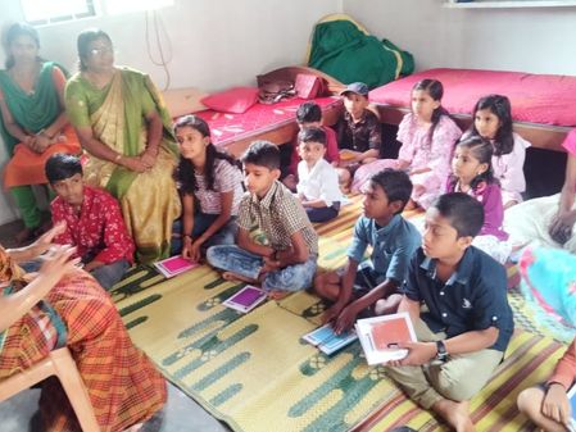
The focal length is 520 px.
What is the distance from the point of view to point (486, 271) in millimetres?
1791

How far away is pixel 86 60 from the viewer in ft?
9.29

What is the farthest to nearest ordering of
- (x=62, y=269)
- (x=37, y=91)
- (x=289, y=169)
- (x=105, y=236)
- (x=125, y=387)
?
(x=289, y=169) > (x=37, y=91) > (x=105, y=236) > (x=125, y=387) > (x=62, y=269)

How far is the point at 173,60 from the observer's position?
4.27 m

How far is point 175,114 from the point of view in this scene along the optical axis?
4.14 m

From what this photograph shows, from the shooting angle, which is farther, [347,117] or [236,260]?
[347,117]

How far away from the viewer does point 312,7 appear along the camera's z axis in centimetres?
514

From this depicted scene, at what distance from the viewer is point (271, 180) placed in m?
2.49

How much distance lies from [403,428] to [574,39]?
140 inches

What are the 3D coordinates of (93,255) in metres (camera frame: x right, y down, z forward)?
(-1.09, 0.22, 2.83)

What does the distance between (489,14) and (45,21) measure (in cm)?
349

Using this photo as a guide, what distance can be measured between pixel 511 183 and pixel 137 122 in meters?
2.29

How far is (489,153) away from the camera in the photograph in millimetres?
2762

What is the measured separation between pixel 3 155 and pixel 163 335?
218 cm

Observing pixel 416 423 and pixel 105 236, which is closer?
pixel 416 423

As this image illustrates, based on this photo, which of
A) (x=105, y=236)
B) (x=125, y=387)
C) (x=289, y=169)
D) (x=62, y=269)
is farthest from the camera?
(x=289, y=169)

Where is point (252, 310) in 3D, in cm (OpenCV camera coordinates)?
(-18, 46, 252)

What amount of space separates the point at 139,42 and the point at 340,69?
1.84 meters

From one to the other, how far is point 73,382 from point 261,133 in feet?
8.62

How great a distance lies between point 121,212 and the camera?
9.58 feet

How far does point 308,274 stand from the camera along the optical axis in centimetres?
260

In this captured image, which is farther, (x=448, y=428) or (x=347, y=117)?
(x=347, y=117)

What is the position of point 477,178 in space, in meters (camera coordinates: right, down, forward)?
(1.00, -0.20, 2.78)
